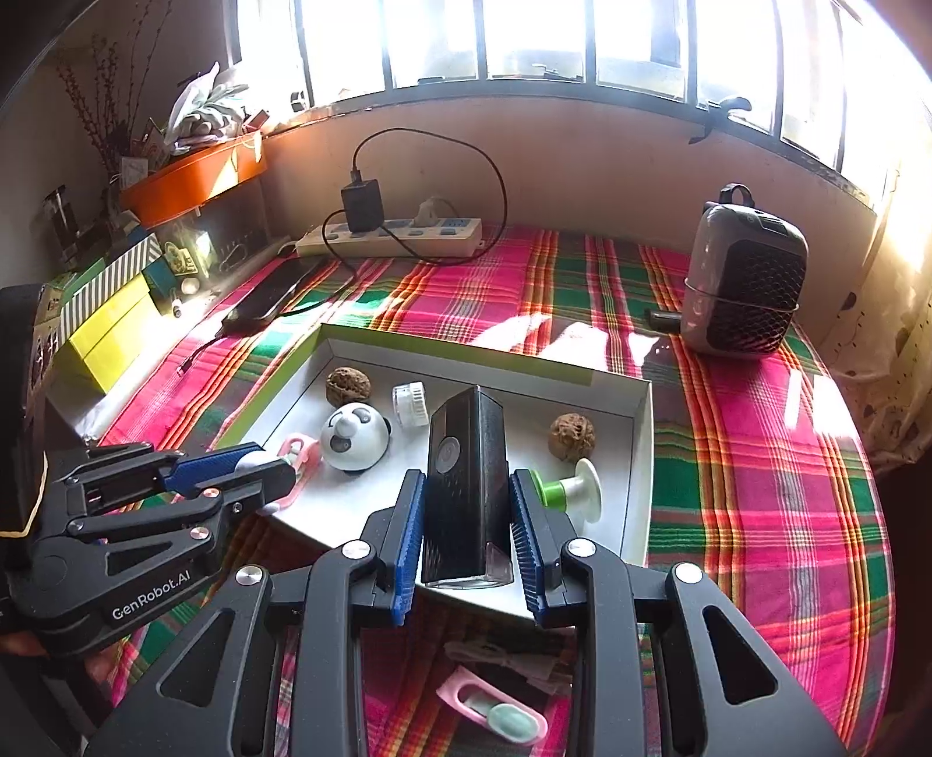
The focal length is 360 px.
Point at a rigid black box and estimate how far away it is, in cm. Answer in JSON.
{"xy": [466, 478], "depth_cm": 10.4}
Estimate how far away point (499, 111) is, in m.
0.36
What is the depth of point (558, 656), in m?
0.13
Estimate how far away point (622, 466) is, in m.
0.20
